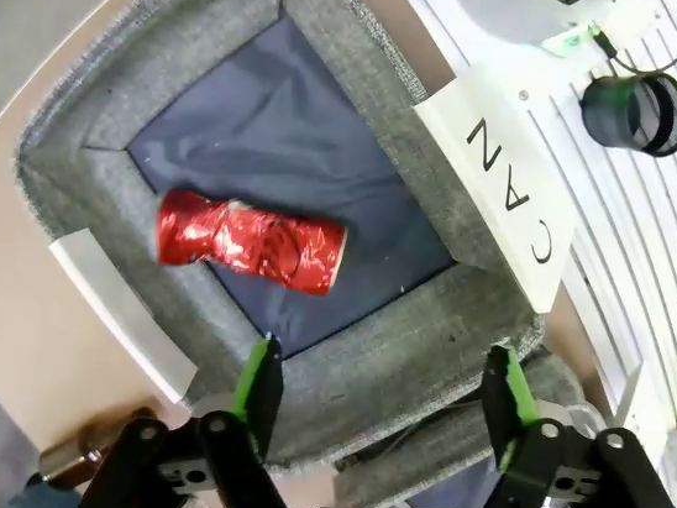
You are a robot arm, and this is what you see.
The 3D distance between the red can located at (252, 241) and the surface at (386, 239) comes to 4 inches.
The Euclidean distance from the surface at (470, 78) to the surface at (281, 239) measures 6 inches.
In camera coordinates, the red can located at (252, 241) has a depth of 11 inches.
